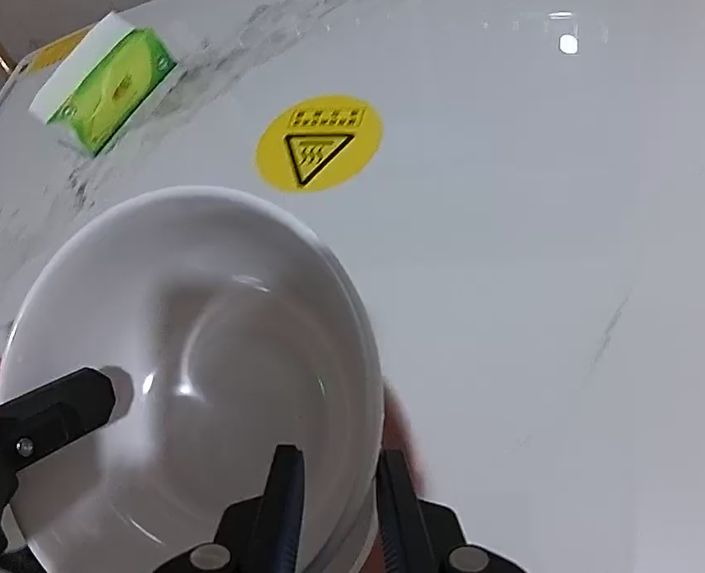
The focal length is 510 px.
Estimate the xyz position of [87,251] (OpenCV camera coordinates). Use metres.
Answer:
(-0.079, -0.012, 0.136)

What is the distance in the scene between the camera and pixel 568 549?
0.212m

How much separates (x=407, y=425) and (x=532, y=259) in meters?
0.121

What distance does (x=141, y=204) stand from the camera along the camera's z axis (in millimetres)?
132

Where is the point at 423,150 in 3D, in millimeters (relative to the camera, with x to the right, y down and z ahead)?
(50, -95, 342)

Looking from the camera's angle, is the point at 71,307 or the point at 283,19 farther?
the point at 283,19

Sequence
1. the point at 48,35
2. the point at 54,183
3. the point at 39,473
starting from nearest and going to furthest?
the point at 39,473, the point at 54,183, the point at 48,35

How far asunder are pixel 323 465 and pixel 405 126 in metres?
0.275

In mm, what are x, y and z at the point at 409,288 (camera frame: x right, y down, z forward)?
(34, 1, 298)

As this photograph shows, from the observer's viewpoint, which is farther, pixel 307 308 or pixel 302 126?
pixel 302 126

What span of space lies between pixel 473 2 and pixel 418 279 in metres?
0.294

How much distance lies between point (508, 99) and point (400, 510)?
330 millimetres

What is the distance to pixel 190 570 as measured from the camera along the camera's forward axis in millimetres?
69

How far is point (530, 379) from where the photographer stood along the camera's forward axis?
0.257 meters

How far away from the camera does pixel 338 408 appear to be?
149mm

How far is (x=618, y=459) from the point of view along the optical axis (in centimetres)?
22.5

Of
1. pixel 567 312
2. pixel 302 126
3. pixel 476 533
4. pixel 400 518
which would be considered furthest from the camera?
pixel 302 126

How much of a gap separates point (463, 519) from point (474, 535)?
0.010m

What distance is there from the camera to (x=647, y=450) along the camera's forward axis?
0.222m

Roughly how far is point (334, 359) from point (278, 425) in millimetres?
31

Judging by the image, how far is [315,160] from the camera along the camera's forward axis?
0.363 meters

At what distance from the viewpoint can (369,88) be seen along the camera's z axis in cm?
38.4

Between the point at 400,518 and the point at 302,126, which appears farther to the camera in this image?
the point at 302,126
